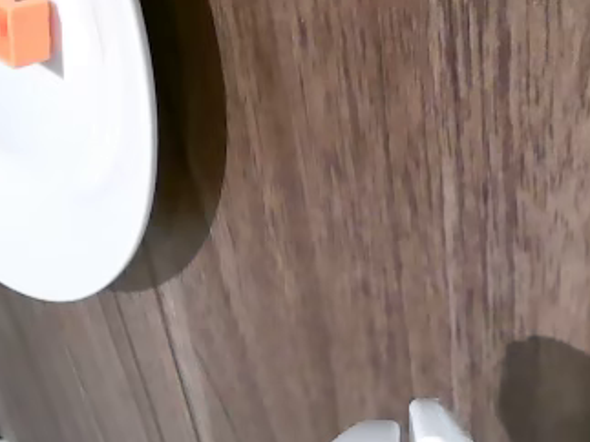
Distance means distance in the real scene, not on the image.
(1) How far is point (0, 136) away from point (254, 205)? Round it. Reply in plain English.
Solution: Roughly 4 inches in a straight line.
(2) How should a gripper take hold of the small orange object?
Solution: Gently, by its opposite sides
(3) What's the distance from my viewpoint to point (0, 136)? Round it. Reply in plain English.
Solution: Maybe 9 inches.
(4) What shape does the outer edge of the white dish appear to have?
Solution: Rounded, curved outline
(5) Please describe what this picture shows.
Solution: The picture shows a wooden surface with part of a white dish holding a small orange block at the upper left, and the pale tips of a gripper at the bottom edge.
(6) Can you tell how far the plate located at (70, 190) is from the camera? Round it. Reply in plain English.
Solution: Looks like 8 inches.
